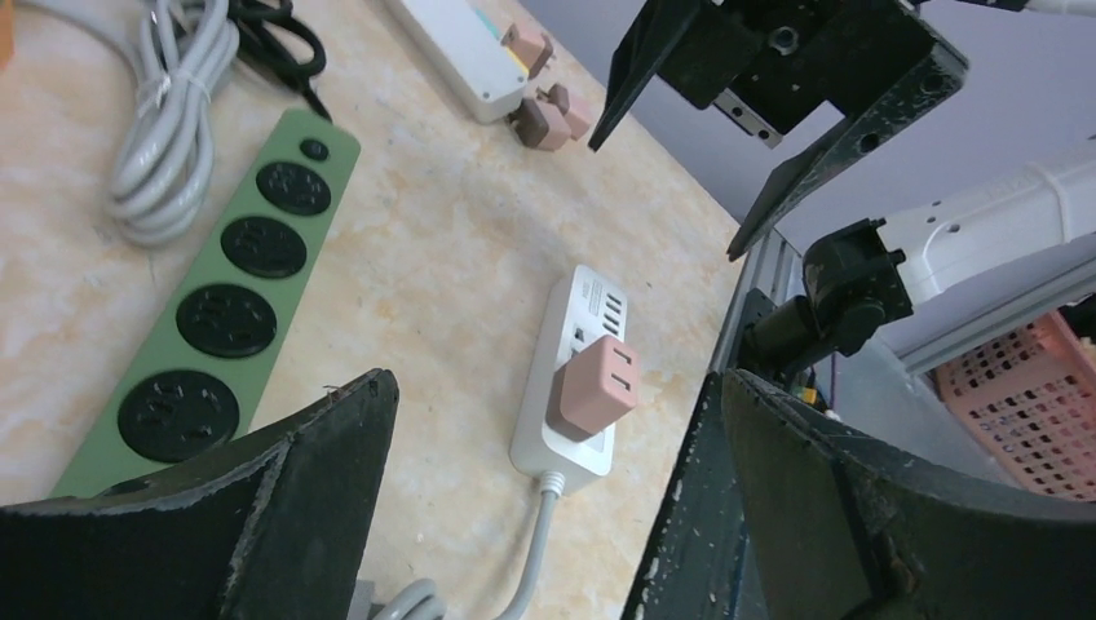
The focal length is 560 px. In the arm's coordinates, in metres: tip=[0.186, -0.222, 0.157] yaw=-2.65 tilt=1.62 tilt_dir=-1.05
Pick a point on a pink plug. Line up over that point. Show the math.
Pink plug: at (599, 375)
Where the gripper would land: (376, 552)
Offset right in the picture ≈ 0.072 m
Offset up in the picture ≈ 0.079 m
Picture right, in the arm's axes = (cos(yaw), sin(yaw)) = (cos(-2.65), sin(-2.65)) = (-0.882, -0.472)
Picture up, in the arm's axes = (-sin(yaw), cos(yaw)) = (0.472, -0.882)
Move = offset right · picture right + offset up · picture up = 0.072 · (-0.882, -0.472) + 0.079 · (0.472, -0.882) = (-0.026, -0.104) m
New position = tip + move = (0.186, -0.222) + (-0.026, -0.104) = (0.160, -0.326) m
Distance to move = √((-0.026)² + (-0.104)²) = 0.107 m
Lined up to begin with (within 0.02 m)? 0.107 ≥ 0.02, so no
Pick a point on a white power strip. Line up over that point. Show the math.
White power strip: at (587, 302)
Where the gripper would land: (376, 552)
Offset right in the picture ≈ 0.098 m
Offset up in the picture ≈ 0.178 m
Picture right, in the arm's axes = (cos(yaw), sin(yaw)) = (cos(-2.65), sin(-2.65)) = (-0.882, -0.472)
Picture up, in the arm's axes = (-sin(yaw), cos(yaw)) = (0.472, -0.882)
Move = offset right · picture right + offset up · picture up = 0.098 · (-0.882, -0.472) + 0.178 · (0.472, -0.882) = (-0.002, -0.203) m
New position = tip + move = (0.186, -0.222) + (-0.002, -0.203) = (0.184, -0.425) m
Distance to move = √((-0.002)² + (-0.203)²) = 0.203 m
Lined up to begin with (within 0.02 m)? 0.203 ≥ 0.02, so no
